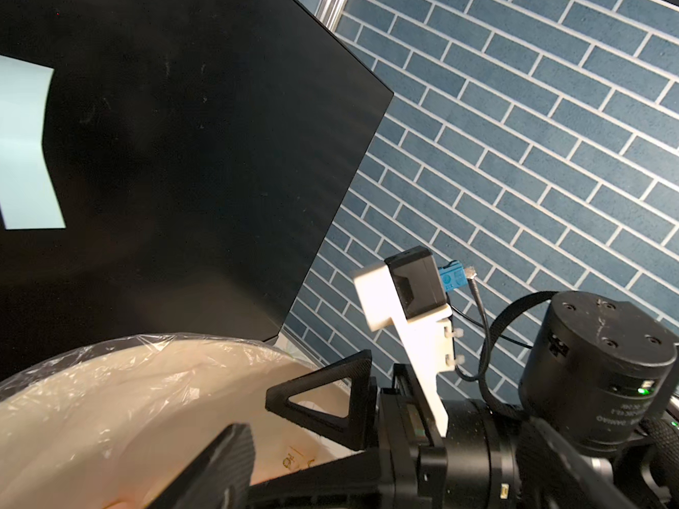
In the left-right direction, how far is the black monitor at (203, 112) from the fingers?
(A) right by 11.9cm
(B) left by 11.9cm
B
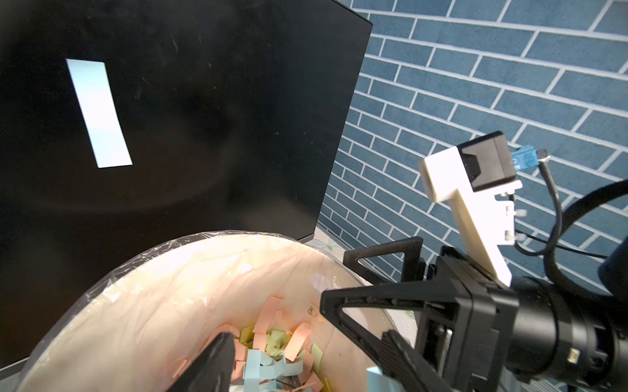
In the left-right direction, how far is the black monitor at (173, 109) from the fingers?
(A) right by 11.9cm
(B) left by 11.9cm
B
